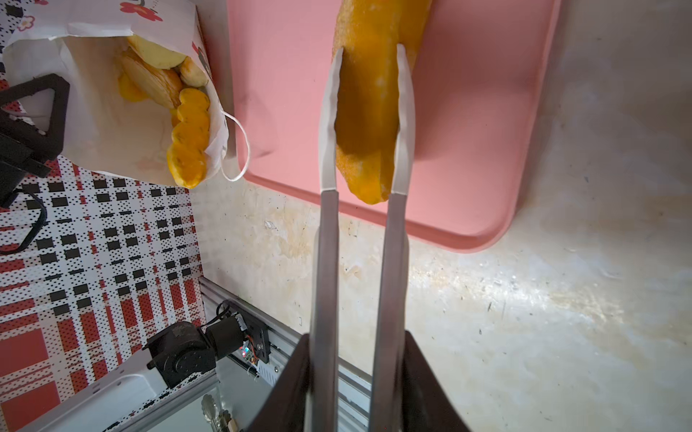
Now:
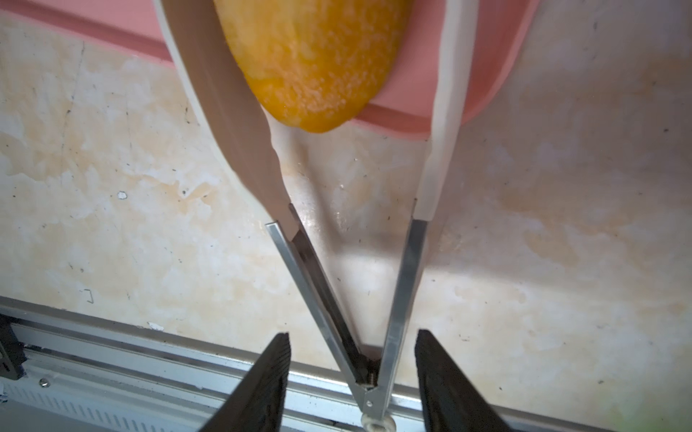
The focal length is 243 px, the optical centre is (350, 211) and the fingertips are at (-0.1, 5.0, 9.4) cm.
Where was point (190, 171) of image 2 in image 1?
[349, 258]
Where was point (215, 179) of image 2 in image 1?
[361, 263]
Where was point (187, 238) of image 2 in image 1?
[346, 294]
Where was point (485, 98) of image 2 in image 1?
[489, 241]
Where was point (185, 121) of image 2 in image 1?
[348, 234]
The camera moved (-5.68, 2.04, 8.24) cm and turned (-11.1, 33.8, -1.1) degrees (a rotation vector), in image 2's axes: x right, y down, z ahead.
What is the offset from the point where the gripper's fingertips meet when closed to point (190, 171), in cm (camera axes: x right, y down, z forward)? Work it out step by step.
Same point in image 1: (349, 258)
Lens distortion: small, but non-square pixels can throw off triangulation
Estimated depth ≈ 14.3 cm
Right of the camera ≈ -9.4 cm
Down from the camera ≈ -2.2 cm
Offset = (right, down, depth) − fingertips = (-9.4, -2.2, 14.3) − (-0.1, 5.0, 9.4) = (-9.3, -7.2, 4.9) cm
If I closed now, would that point be between the fingertips? no
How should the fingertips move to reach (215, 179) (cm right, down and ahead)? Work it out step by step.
Same point in image 1: (361, 263)
Lens distortion: small, but non-square pixels can throw off triangulation
Estimated depth ≈ 14.1 cm
Right of the camera ≈ -7.9 cm
Down from the camera ≈ -1.7 cm
Offset = (right, down, depth) − fingertips = (-7.9, -1.7, 14.1) − (-0.1, 5.0, 9.4) = (-7.8, -6.7, 4.7) cm
If I closed now, would that point be between the fingertips? no
